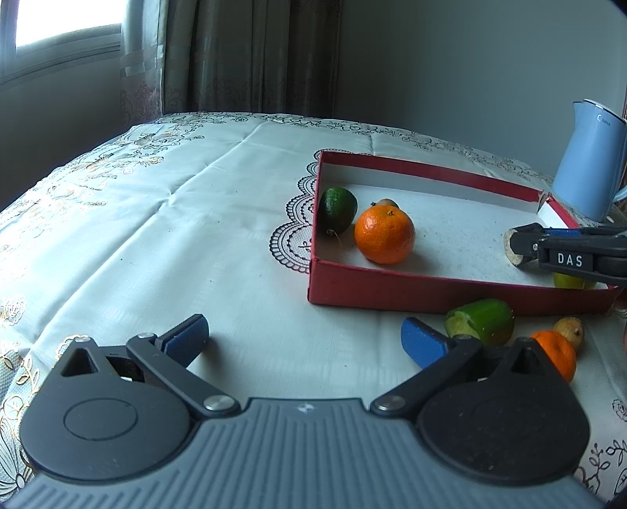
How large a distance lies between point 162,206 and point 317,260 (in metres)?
0.176

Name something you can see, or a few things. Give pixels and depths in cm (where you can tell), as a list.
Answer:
- dark green avocado (336,209): 21.5 cm
- red box (431,289): 15.3 cm
- large orange (383,234): 18.6 cm
- small tan fruit (571,327)
- cut green fruit (482,321): 13.1 cm

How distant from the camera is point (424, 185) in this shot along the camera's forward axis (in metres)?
0.304

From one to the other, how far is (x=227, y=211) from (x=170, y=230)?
0.053 metres

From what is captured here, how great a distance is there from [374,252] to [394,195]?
0.418 feet

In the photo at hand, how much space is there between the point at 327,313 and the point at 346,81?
1.256 meters

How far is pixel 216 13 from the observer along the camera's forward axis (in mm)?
540

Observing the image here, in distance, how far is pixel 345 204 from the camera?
8.60 inches

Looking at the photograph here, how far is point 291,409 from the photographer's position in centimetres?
5.9

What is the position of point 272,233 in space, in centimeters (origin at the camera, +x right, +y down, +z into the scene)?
(-2.6, -1.1, 22.8)

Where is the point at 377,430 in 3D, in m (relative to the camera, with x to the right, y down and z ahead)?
(0.015, 0.038, 0.051)

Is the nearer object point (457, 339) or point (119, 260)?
point (457, 339)

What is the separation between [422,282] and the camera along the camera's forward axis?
150 mm

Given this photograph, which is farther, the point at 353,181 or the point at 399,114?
the point at 399,114

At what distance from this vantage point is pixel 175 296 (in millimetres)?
165

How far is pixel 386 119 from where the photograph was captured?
113.4 cm

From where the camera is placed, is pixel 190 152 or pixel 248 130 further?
pixel 248 130

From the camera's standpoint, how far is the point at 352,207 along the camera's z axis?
221 millimetres
